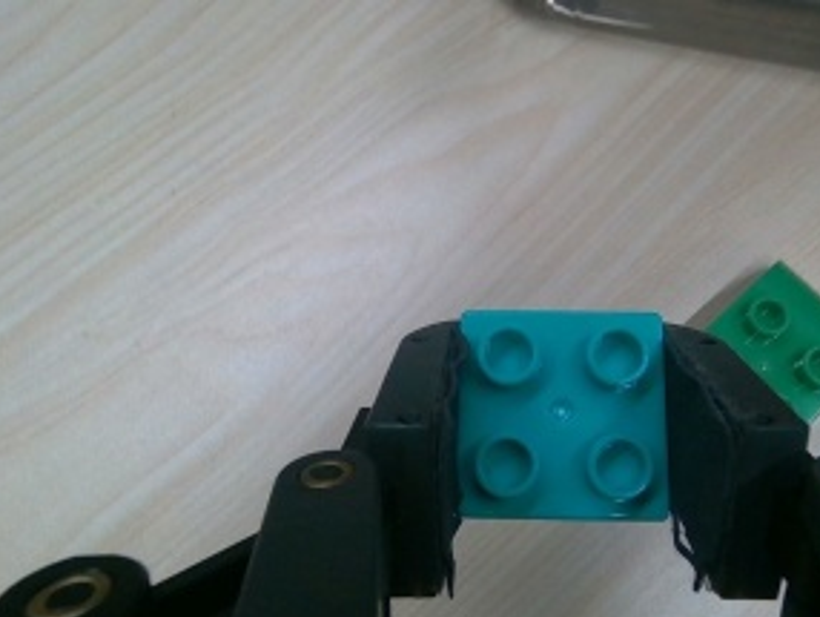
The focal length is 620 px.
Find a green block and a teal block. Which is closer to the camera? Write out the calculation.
Green block: at (781, 325), depth ≈ 14.2 cm
Teal block: at (560, 374), depth ≈ 10.3 cm
Comparison: 10.3 < 14.2
Closer: teal block
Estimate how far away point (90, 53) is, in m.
0.198
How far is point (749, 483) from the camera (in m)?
0.075
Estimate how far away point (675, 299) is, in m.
0.170
